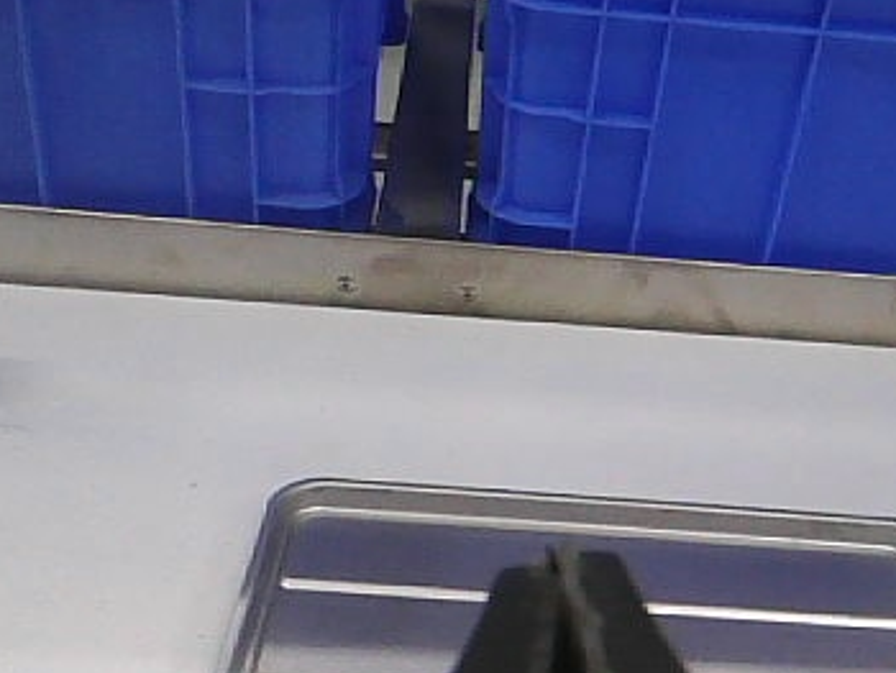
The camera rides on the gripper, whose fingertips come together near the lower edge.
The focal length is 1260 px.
How much reach is still needed along the approach axis to get level with the tray at x=833, y=633 in cm? Digits only. -> 24.7
Sideways adjustment for the tray at x=833, y=633 in cm? -> 9.0 right
